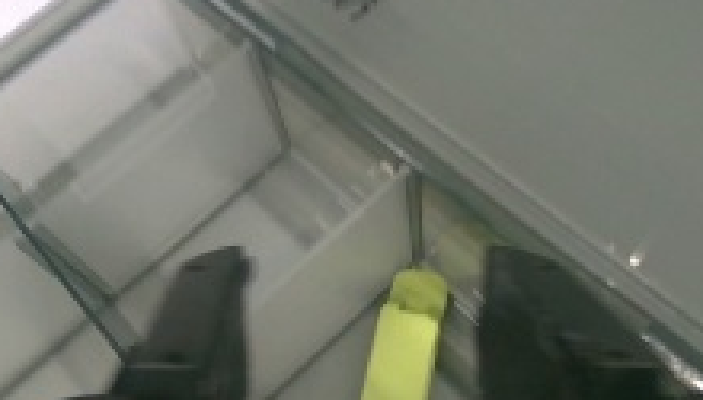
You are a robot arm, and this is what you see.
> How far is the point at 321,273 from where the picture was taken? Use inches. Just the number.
5.3
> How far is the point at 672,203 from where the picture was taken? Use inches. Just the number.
6.5
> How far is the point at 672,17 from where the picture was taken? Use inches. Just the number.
7.6
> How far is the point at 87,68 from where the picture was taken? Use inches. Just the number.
7.2
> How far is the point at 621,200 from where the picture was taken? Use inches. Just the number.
6.6
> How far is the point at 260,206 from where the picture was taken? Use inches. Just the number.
7.2
